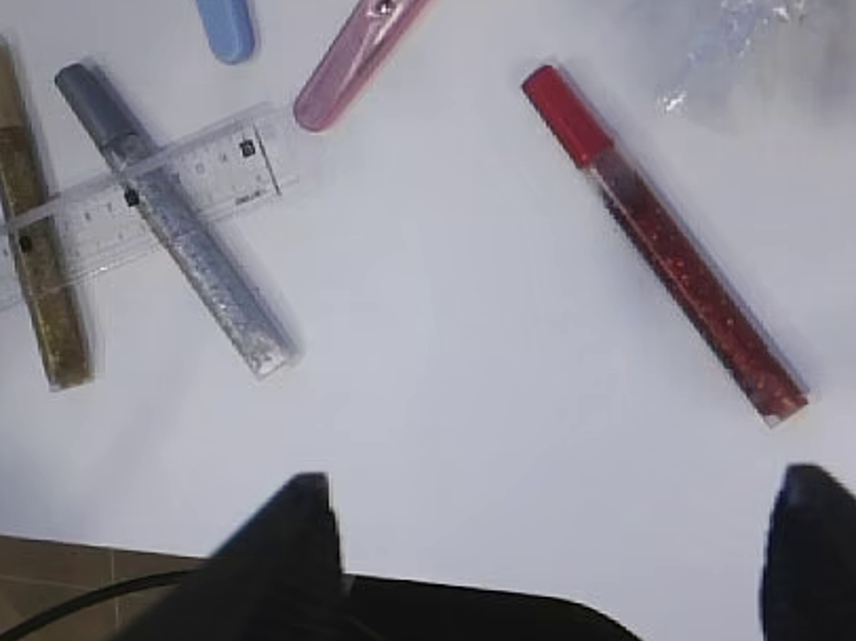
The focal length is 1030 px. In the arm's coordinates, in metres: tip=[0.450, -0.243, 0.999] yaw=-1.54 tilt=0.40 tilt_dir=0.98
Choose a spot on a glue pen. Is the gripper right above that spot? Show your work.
Glue pen: pixel (660, 243)
Spot straight below the gripper: (755, 236)
Offset right in the picture ≈ -0.027 m
Offset up in the picture ≈ -0.002 m
Picture right, in the arm's axes = (cos(yaw), sin(yaw)) = (cos(-1.54), sin(-1.54)) = (0.031, -1.000)
Picture up, in the arm's axes = (-sin(yaw), cos(yaw)) = (1.000, 0.031)
Move = offset right * picture right + offset up * picture up = -0.027 * (0.031, -1.000) + (-0.002) * (1.000, 0.031) = (-0.003, 0.027) m
Target = tip + move = (0.450, -0.243) + (-0.003, 0.027) = (0.447, -0.216) m
Distance to move = sqrt((-0.003)^2 + 0.027^2) = 0.027 m
Lined up (within 0.02 m)? 0.027 >= 0.02, so no
